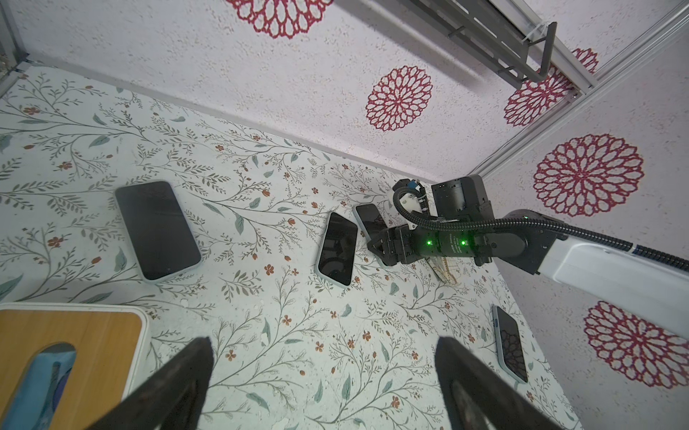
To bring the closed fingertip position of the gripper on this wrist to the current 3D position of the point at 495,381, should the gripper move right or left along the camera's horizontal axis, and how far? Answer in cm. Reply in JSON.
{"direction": "right", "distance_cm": 4.6}

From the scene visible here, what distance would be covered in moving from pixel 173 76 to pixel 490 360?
853 mm

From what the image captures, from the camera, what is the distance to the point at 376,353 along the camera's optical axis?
39.7cm

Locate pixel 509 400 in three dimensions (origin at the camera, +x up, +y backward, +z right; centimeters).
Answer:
(-4.4, -6.1, 4.6)

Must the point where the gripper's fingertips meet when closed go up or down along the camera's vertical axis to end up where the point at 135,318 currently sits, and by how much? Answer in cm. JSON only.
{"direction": "down", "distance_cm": 4.8}

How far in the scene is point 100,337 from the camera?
0.22m

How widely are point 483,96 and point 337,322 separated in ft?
2.19

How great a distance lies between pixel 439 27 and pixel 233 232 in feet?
1.54

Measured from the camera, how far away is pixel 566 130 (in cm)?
68.9

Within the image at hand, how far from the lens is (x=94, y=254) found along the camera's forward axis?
0.981 ft

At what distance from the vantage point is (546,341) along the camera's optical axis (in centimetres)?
66.4

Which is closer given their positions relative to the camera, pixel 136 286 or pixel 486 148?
pixel 136 286

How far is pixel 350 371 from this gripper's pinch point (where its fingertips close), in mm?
320

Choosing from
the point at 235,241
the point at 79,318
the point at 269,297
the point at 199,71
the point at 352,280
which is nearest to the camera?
the point at 79,318

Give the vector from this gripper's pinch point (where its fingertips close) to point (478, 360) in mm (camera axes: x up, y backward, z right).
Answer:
(7, 20, 47)

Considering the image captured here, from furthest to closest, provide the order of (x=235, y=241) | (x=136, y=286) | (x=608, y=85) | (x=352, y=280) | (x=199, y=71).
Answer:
(x=608, y=85) > (x=199, y=71) > (x=352, y=280) > (x=235, y=241) > (x=136, y=286)

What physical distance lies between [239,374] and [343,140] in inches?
22.07

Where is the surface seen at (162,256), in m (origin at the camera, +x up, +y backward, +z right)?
(-0.054, -0.321, -0.219)

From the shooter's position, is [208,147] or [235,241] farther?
[208,147]

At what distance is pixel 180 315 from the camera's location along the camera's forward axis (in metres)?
0.31

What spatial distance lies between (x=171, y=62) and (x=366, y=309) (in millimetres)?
577

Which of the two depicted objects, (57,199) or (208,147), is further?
(208,147)

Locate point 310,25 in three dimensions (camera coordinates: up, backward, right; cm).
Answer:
(33.7, -46.4, -3.4)

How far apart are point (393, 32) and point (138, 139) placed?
1.696 ft

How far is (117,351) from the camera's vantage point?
221 mm

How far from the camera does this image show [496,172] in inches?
33.07

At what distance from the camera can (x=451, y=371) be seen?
0.277ft
